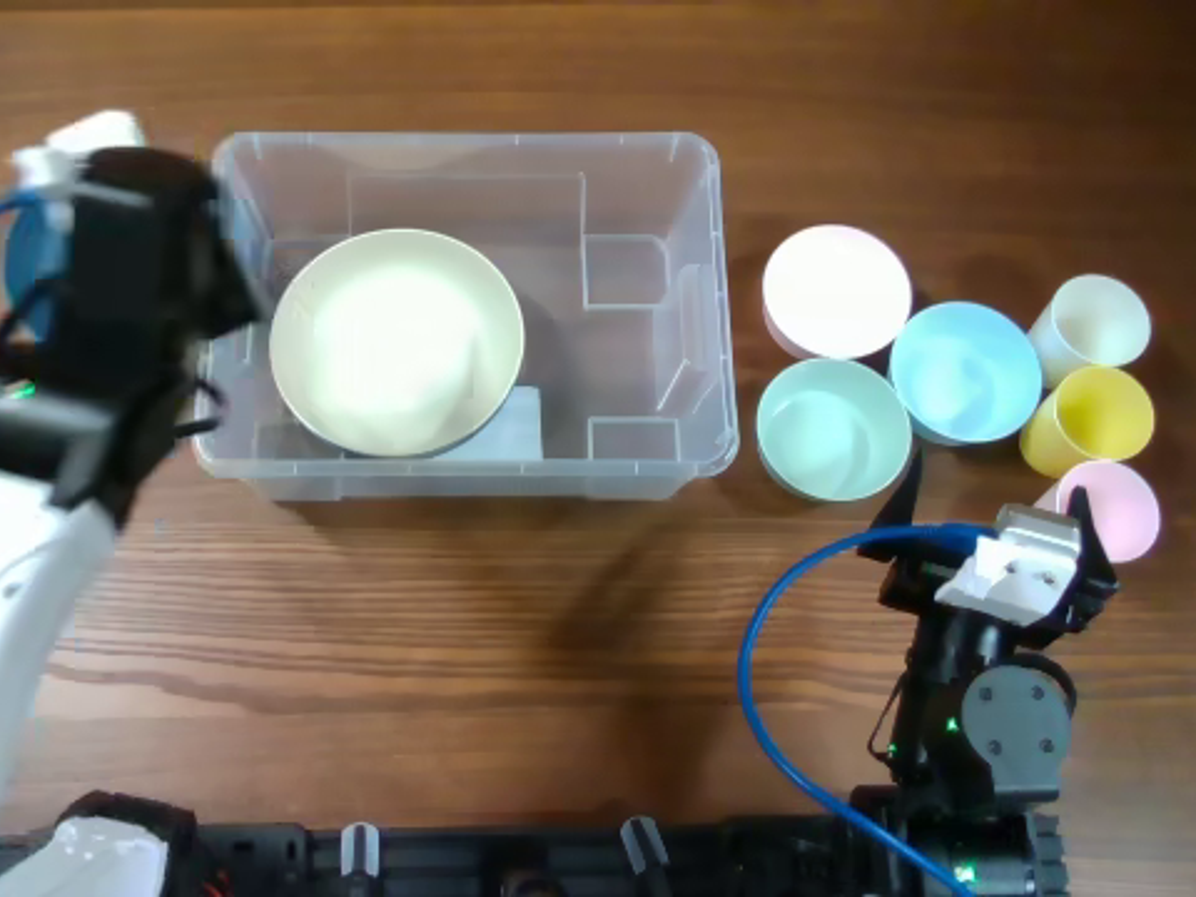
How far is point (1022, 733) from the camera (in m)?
0.580
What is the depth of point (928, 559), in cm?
68.5
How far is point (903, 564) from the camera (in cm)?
68.6
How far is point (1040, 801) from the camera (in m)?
0.571
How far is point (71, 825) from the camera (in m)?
0.653
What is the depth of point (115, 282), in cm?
48.7
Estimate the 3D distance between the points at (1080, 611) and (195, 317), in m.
0.548
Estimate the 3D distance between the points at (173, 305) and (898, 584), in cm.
46.1
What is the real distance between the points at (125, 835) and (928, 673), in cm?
47.8
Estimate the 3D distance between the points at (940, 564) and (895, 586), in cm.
3.3
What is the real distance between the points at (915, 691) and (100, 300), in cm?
50.4
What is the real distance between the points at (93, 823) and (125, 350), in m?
0.318
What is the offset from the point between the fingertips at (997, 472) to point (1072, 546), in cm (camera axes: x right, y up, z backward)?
4.0, -4.7, 1.6
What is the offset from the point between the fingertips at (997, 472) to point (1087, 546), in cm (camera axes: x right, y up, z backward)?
3.0, -4.4, 5.2
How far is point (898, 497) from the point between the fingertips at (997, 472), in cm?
7.8
